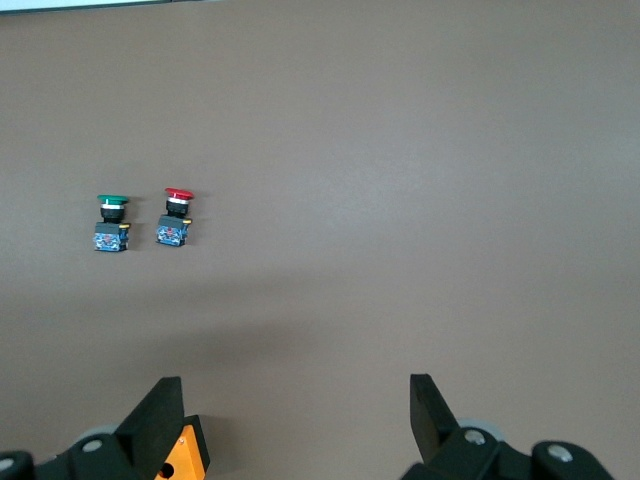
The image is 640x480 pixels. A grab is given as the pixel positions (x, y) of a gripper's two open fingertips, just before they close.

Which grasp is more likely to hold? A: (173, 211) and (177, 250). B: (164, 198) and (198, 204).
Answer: B

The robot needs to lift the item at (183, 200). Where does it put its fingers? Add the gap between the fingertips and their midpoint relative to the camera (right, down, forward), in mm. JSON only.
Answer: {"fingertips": [[158, 213], [200, 222]], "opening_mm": 60, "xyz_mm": [-204, -33, 552]}

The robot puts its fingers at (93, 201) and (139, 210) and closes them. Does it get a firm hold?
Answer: Yes

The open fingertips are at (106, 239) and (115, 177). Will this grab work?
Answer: No

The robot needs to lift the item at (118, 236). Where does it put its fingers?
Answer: [[108, 254], [113, 192]]

